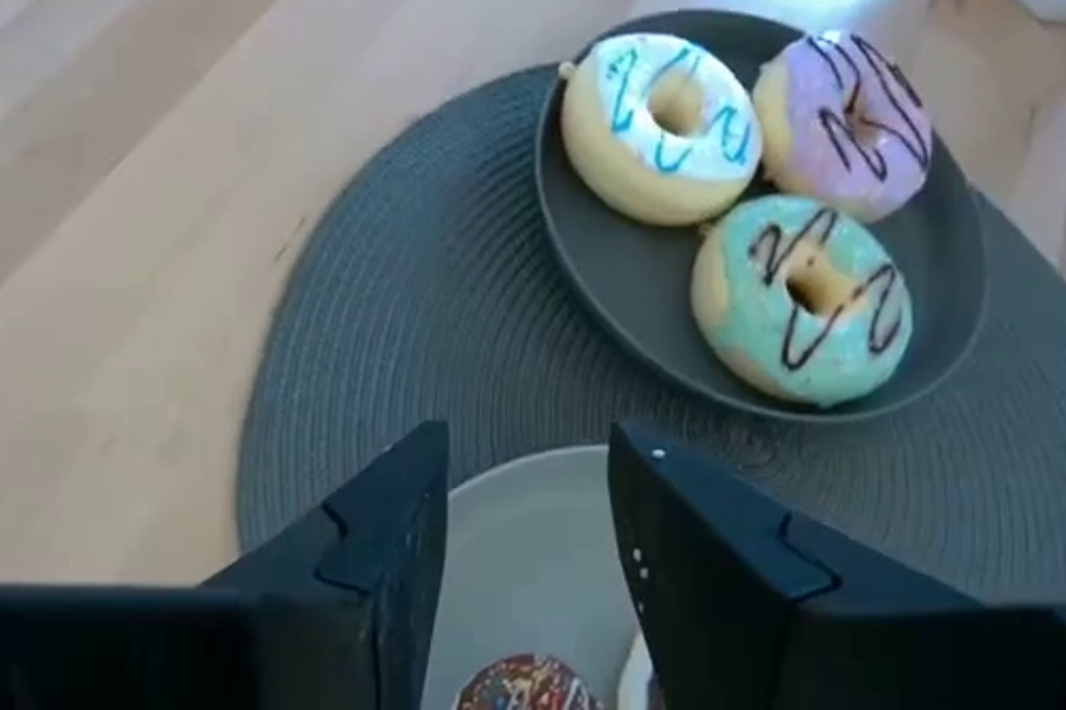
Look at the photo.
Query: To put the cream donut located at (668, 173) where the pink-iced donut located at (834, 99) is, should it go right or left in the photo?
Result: right
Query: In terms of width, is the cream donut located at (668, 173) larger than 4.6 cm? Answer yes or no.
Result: yes
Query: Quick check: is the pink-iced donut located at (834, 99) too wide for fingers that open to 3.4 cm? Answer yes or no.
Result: yes
